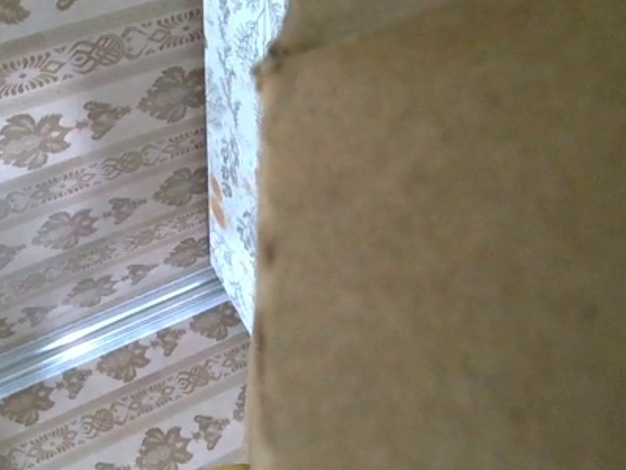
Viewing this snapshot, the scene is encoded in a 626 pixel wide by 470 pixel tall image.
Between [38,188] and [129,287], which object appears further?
[129,287]

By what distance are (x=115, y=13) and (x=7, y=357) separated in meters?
0.502

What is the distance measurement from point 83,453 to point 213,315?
9.80 inches

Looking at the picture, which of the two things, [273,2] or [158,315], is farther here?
[158,315]

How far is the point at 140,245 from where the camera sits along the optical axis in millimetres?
721

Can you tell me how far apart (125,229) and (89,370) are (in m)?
0.229

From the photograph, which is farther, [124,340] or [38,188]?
[124,340]

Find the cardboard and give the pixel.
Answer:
(493, 295)

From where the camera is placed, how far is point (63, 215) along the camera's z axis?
606mm

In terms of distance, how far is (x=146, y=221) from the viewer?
0.689 metres

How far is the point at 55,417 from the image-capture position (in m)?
0.744

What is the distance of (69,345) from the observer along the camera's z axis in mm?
776

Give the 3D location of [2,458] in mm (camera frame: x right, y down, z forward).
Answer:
(-386, 277, 708)

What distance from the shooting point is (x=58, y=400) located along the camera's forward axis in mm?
755

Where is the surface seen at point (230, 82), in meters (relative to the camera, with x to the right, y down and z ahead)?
(-0.065, -0.119, 0.480)

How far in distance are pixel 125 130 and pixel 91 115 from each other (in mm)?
42

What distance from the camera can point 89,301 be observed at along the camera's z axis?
2.495 ft

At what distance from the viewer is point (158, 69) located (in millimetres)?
523
